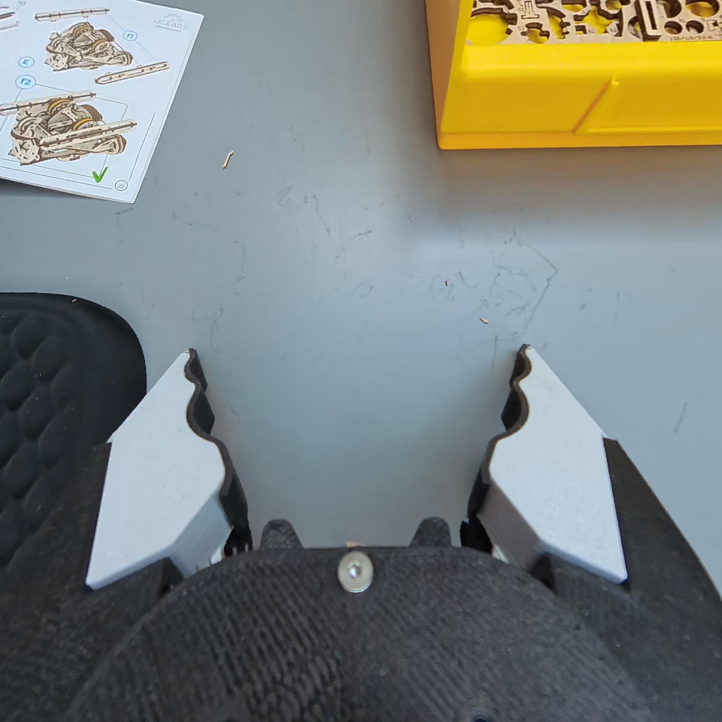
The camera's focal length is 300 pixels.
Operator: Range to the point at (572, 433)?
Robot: 8.1 centimeters.
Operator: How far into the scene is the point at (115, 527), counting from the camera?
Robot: 6.0 centimeters.
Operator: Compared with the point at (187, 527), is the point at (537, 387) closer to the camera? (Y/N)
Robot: N.
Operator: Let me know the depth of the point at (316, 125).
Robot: 17.3 centimeters.
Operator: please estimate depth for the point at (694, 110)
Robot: 12.9 centimeters.
